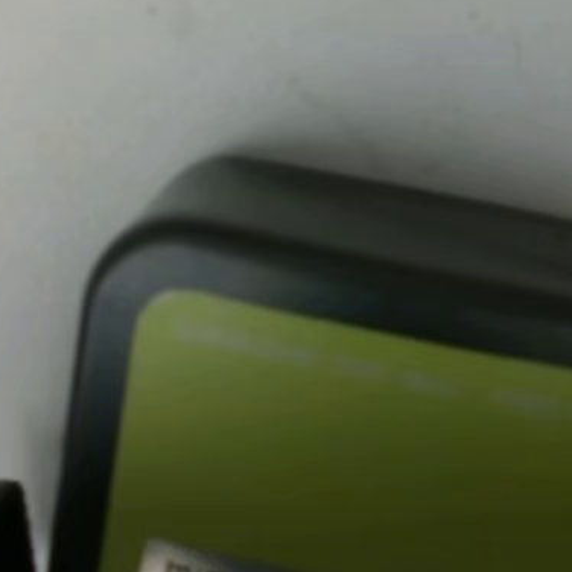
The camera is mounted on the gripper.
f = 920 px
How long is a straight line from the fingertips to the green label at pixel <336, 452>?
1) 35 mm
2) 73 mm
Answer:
1
